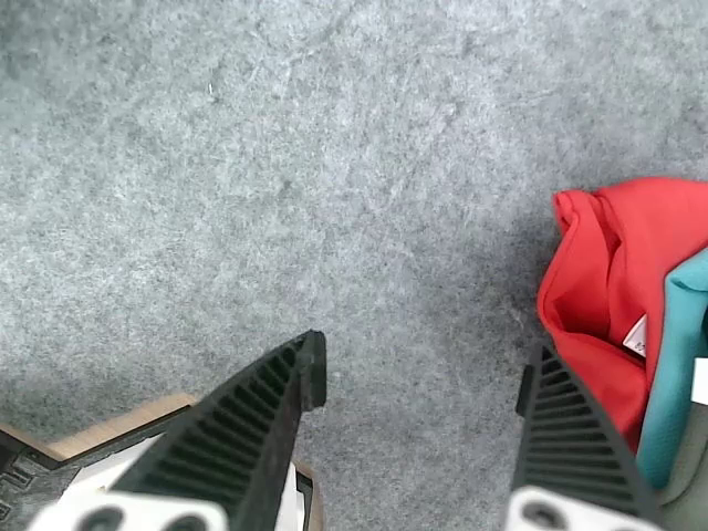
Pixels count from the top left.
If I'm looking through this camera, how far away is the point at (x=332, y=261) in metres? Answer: 0.216 m.
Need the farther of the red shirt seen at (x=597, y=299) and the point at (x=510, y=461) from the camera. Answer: The point at (x=510, y=461).
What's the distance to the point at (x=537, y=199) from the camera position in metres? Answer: 0.226 m.
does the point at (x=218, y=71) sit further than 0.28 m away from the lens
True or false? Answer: False.
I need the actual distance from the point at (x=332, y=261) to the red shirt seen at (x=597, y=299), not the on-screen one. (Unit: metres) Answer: 0.109 m.
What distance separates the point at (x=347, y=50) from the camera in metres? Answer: 0.204 m.
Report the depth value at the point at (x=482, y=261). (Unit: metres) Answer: 0.226 m.
